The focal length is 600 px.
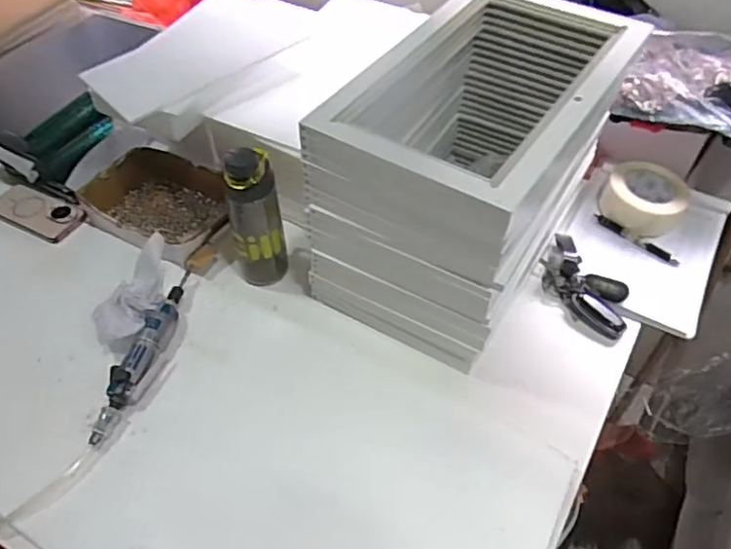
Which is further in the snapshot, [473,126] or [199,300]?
[473,126]

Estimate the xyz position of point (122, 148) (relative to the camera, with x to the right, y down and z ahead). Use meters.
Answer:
(-0.438, -0.225, 1.078)

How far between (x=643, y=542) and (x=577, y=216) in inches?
37.59

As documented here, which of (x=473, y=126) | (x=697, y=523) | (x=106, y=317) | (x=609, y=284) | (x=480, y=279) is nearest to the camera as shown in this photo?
(x=480, y=279)

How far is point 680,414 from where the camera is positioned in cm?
135.8

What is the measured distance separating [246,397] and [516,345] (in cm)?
39.9

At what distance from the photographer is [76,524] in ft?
2.132

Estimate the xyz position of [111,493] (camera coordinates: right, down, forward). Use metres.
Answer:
(-0.302, 0.260, 0.684)

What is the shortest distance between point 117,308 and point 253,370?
20.9 cm

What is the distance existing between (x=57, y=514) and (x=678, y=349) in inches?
50.36

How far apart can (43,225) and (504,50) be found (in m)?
0.786

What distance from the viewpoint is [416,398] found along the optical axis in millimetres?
803

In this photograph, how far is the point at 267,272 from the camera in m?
0.946

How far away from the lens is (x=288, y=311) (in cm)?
89.5

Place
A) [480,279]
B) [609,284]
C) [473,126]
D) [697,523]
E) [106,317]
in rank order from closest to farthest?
[480,279]
[106,317]
[609,284]
[473,126]
[697,523]

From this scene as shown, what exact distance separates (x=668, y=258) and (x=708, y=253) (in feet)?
0.227

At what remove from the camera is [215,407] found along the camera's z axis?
778 millimetres

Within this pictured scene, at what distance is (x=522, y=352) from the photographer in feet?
2.897

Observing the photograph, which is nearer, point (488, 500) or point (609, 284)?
point (488, 500)

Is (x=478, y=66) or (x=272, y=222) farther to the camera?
(x=478, y=66)

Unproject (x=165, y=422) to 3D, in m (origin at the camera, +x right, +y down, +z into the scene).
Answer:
(-0.258, 0.192, 0.752)

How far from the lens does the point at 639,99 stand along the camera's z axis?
1018mm

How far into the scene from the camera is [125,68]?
99.2 centimetres
